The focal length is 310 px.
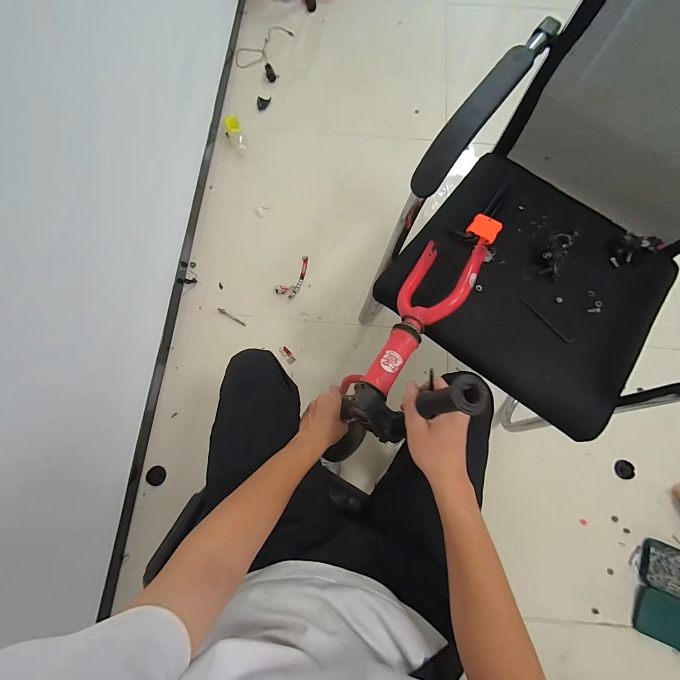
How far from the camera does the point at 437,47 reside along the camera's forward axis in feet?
4.370

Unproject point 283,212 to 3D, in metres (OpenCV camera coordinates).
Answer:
(-0.204, -0.462, 1.135)

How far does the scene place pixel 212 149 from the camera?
4.011ft

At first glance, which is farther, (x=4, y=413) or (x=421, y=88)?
(x=421, y=88)

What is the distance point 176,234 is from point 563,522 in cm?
147.3

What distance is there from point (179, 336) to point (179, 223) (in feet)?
1.208

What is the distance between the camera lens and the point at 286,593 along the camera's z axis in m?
0.378

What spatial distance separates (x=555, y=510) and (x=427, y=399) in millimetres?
889

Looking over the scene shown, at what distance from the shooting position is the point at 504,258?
0.622 m

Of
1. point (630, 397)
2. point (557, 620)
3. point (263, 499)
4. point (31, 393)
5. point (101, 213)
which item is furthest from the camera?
point (557, 620)

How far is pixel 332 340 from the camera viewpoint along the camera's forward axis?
1.042m

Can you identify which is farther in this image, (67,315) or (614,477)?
(614,477)

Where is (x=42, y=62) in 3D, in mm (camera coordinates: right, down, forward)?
(-494, -460, 521)

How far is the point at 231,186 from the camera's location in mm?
1166

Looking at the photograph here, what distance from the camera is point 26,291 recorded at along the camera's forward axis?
534 mm

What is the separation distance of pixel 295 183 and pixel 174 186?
408mm

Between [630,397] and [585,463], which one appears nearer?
[630,397]

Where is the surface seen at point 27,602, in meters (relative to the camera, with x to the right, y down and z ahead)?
(-0.672, 0.565, 0.673)

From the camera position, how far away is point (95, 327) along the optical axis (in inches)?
27.92

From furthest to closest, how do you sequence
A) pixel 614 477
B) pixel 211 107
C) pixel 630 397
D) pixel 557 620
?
1. pixel 211 107
2. pixel 614 477
3. pixel 557 620
4. pixel 630 397

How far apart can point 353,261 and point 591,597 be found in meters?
1.211

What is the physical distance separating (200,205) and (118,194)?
434 mm

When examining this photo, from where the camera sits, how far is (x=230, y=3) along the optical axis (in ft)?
4.191
